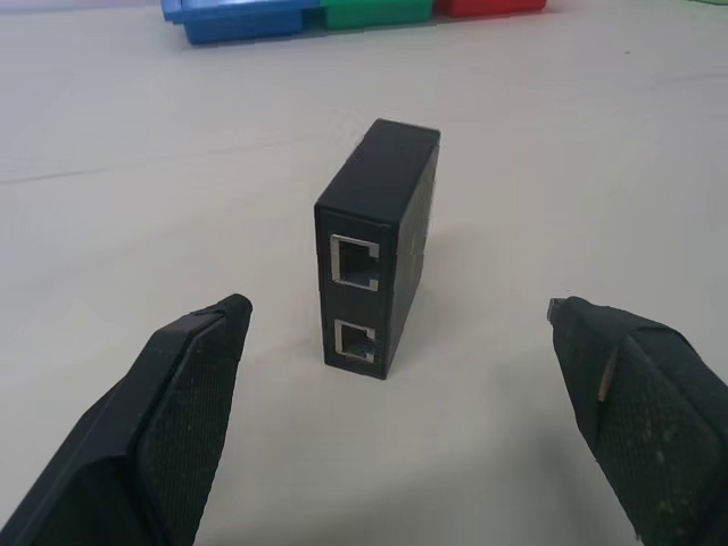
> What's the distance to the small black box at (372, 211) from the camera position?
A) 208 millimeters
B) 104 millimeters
B)
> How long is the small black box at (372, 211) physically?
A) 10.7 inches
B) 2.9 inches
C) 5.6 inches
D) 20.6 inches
B)
